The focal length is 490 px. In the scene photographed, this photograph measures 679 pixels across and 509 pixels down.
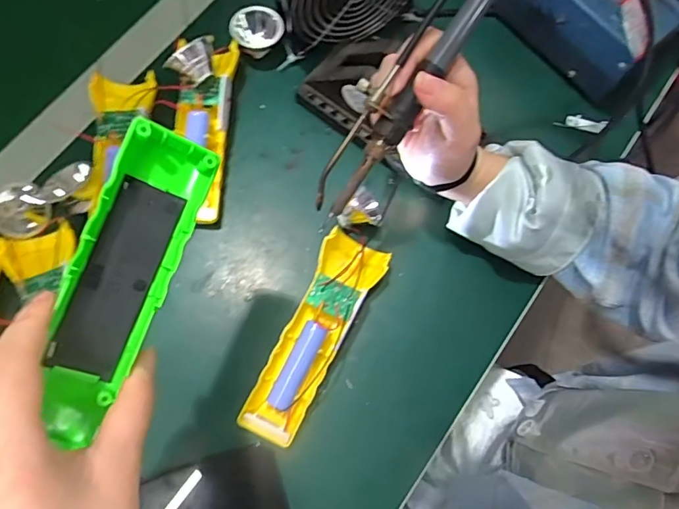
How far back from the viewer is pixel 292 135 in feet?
1.418

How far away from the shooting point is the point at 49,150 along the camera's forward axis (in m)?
0.458

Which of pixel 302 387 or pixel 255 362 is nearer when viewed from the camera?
pixel 302 387

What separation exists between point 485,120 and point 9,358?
405mm

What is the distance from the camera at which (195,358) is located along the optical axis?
0.384 metres

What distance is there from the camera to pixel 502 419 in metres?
0.486

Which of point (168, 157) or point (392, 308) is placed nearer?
point (168, 157)

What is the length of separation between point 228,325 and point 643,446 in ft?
0.968

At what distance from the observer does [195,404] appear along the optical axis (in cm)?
37.6

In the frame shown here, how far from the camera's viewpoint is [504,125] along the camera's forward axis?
44.7 cm

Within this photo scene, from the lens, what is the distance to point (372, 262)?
393mm

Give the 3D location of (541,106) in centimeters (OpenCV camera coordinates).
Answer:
(18.8, -13.8, 45.1)

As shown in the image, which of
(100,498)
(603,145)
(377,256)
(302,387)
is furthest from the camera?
(603,145)

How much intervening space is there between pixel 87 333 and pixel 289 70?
1.038ft

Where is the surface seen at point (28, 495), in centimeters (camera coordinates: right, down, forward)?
(-10.0, 7.8, 15.6)

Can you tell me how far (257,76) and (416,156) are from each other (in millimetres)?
189

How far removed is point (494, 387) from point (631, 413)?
0.716ft

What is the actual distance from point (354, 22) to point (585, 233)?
0.263 m

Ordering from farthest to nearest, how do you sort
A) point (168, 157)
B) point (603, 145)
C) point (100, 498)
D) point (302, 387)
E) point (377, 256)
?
point (603, 145) → point (377, 256) → point (302, 387) → point (168, 157) → point (100, 498)

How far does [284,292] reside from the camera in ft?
1.319

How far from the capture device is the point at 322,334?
355 mm

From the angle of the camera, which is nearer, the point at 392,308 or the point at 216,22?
the point at 392,308

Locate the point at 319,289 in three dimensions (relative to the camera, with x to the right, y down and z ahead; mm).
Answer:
(-15, 26, 367)
